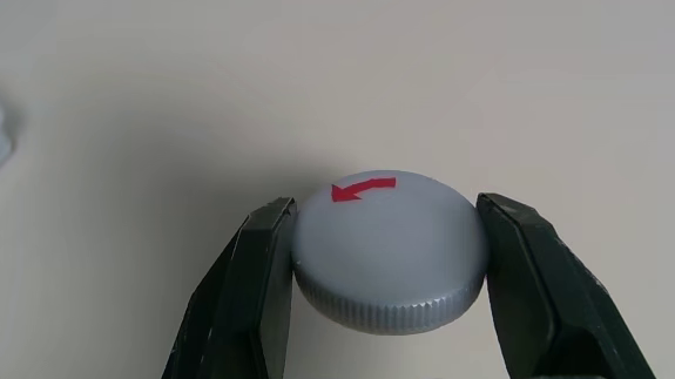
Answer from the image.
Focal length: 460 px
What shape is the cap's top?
Round, like a disc
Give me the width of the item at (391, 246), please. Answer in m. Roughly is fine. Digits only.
0.05
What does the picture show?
Two dark gripper fingers are holding a grey cap with a red arrow on top, above a plain pale surface.
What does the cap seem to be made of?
It seems to be made of plastic.
